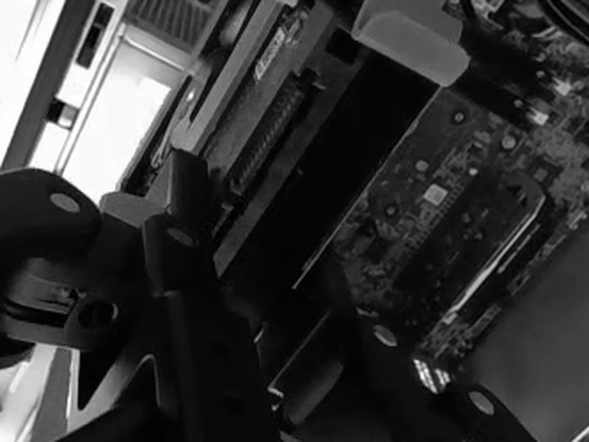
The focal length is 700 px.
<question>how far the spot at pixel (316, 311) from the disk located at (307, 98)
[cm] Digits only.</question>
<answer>3.8</answer>
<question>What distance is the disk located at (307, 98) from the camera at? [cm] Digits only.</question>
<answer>12.8</answer>
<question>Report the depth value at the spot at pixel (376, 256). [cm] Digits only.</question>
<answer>50.9</answer>
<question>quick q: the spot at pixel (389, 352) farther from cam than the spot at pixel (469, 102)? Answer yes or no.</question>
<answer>no</answer>
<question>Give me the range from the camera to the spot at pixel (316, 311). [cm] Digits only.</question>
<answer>13.1</answer>
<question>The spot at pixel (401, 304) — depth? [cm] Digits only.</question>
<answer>49.8</answer>
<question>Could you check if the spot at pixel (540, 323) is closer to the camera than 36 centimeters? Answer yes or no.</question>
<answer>no</answer>
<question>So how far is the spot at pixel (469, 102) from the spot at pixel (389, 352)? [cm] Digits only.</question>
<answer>37.2</answer>
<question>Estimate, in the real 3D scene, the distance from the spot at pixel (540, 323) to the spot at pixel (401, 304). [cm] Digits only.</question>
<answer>9.4</answer>
